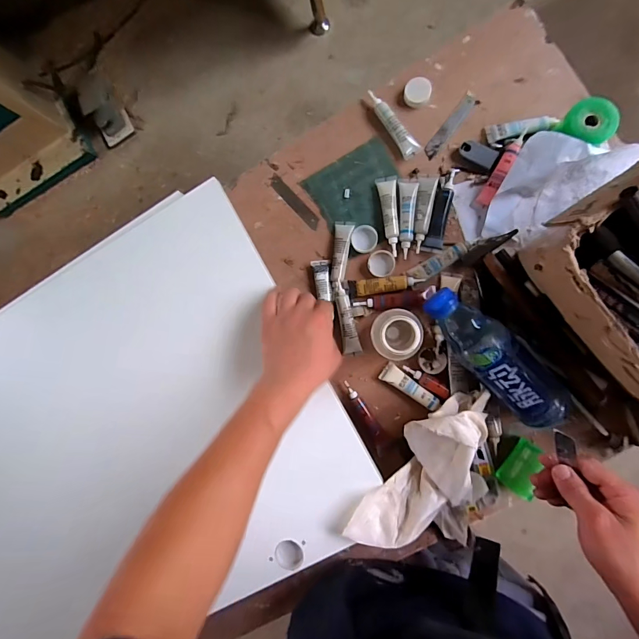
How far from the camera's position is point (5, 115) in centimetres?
111.0

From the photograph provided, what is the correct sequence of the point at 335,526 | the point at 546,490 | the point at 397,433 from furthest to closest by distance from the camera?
the point at 397,433 → the point at 335,526 → the point at 546,490

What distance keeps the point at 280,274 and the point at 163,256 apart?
22.4 cm

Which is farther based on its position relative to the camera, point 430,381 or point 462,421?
point 430,381

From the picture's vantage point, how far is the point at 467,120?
1.629 feet

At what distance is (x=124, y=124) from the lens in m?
1.283

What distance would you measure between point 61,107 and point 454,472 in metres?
1.578

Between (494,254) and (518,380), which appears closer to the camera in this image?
(518,380)

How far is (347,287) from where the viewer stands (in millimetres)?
513

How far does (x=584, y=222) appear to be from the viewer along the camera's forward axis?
13.27 inches

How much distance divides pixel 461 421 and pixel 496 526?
3.662 ft

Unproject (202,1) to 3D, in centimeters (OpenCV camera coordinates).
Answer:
(-39.4, -107.0, 125.1)

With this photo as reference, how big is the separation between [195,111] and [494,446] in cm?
136.7

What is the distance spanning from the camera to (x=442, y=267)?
1.610 ft

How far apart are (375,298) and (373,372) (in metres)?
0.102

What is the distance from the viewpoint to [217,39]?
4.229 feet

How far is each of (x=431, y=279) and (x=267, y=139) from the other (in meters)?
0.996

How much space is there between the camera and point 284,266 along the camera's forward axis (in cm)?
52.8

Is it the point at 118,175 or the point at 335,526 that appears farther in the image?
the point at 118,175

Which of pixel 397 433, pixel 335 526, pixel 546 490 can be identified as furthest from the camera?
pixel 397 433

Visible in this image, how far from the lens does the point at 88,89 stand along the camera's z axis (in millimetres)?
1205

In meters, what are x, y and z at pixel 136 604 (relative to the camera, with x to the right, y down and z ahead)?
(-0.125, 0.195, 0.254)

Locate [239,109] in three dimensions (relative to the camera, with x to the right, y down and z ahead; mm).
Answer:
(-276, -725, 1282)
